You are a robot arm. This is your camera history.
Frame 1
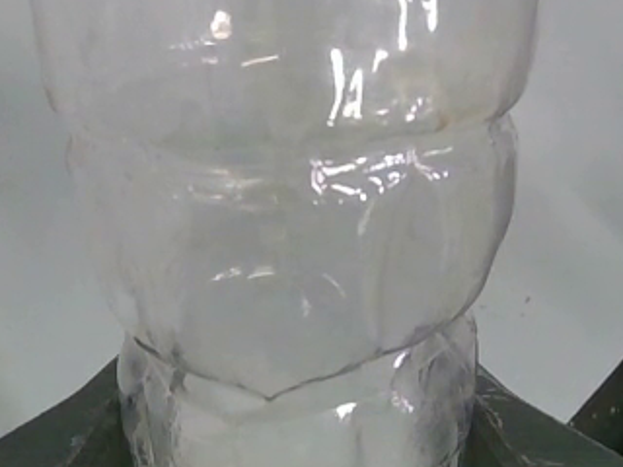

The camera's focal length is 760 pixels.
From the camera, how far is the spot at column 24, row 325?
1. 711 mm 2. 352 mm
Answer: 2
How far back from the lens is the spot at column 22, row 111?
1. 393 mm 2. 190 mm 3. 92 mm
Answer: 1
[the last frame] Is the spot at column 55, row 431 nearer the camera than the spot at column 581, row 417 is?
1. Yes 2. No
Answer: 1
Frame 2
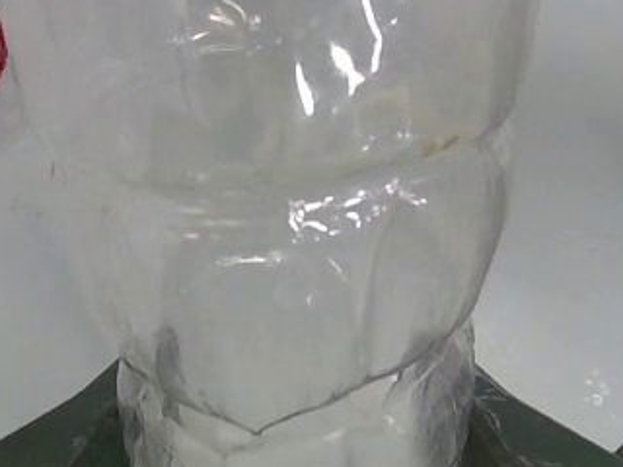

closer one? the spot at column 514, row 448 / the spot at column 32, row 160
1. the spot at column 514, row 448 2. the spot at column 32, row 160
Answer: 1
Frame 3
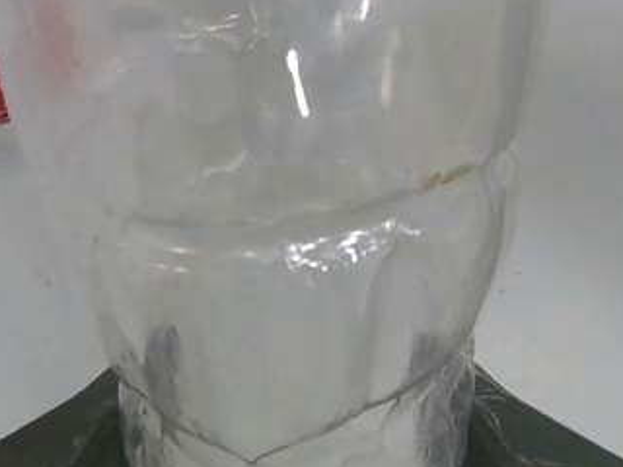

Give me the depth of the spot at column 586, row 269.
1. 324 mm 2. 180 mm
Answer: 1
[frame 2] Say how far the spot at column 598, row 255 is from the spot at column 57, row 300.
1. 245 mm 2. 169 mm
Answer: 1
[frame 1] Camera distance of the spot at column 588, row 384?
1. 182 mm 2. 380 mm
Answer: 2
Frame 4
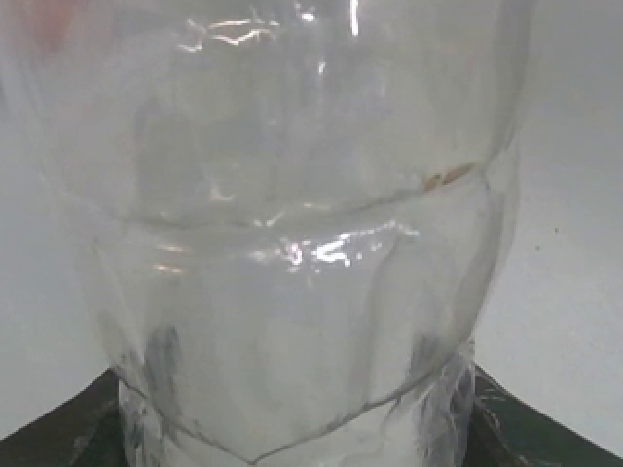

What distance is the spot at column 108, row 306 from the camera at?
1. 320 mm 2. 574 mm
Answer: 1
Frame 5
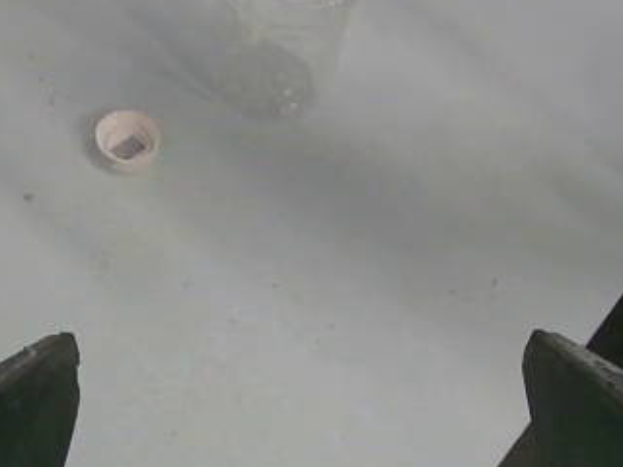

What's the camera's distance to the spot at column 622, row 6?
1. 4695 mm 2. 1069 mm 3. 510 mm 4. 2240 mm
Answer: 3
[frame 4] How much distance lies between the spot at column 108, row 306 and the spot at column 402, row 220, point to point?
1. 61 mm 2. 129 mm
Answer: 2
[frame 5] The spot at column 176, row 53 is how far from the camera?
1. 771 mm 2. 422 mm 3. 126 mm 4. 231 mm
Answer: 2
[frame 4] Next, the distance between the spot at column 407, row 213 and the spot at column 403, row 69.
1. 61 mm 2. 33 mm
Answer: 1
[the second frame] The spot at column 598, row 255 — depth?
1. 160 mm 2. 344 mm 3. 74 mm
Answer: 2
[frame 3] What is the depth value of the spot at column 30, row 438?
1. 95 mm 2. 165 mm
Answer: 1
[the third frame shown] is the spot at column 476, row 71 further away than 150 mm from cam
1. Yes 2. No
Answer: 1
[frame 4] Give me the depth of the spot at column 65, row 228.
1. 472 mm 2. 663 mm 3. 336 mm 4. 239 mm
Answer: 3
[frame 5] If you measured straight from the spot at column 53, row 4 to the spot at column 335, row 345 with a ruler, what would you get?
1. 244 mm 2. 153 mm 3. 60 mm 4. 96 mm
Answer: 1
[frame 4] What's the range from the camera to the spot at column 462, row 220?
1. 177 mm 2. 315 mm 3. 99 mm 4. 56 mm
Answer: 2
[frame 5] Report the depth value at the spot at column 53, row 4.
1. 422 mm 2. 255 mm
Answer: 1
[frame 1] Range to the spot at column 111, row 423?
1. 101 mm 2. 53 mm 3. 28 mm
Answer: 1
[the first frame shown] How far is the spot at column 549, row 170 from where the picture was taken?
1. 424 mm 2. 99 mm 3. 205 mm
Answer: 1
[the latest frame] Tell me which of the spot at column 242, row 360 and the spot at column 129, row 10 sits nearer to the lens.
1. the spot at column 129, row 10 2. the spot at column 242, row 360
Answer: 2
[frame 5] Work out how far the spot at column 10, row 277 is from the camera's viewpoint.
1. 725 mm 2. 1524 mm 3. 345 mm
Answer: 3
